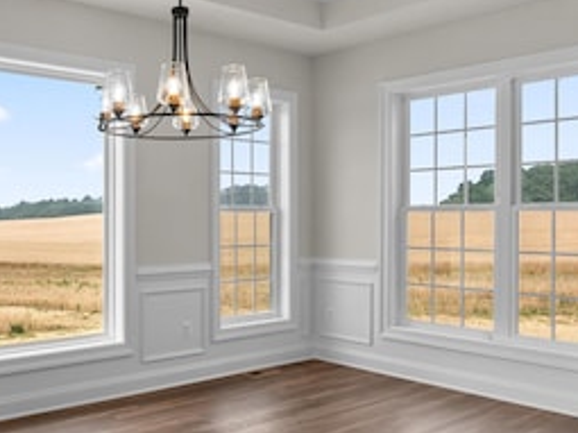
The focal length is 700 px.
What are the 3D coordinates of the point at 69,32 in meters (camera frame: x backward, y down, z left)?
(-4.56, -1.25, 1.50)

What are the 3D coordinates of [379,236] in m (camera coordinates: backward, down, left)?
(-6.03, 0.17, -0.68)

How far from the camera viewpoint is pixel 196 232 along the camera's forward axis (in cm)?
541

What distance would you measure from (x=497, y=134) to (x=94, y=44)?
116 inches

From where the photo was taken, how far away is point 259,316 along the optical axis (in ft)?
20.0

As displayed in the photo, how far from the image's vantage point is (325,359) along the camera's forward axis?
6399 mm

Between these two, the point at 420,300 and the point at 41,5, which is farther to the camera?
the point at 420,300

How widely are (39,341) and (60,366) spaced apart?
0.26m

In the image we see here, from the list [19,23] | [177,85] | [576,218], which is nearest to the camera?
[177,85]

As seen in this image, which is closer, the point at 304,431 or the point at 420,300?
the point at 304,431

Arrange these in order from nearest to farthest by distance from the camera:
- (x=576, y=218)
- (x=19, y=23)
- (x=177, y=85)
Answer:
(x=177, y=85) → (x=19, y=23) → (x=576, y=218)

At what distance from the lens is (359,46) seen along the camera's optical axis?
618cm

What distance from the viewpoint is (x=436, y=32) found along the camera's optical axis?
18.7 ft

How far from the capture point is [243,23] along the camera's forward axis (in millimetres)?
5331

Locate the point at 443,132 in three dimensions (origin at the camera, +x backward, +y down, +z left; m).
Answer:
(-5.84, -0.65, -1.13)

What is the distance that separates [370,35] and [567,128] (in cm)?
161

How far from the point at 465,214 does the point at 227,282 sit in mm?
1889

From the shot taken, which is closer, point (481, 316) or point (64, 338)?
point (64, 338)

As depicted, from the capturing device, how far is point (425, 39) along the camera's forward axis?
5771 mm

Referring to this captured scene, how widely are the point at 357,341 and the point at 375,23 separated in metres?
2.59

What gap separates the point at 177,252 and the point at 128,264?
495mm

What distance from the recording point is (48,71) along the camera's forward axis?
4523 millimetres

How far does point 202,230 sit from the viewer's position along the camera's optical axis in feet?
17.9
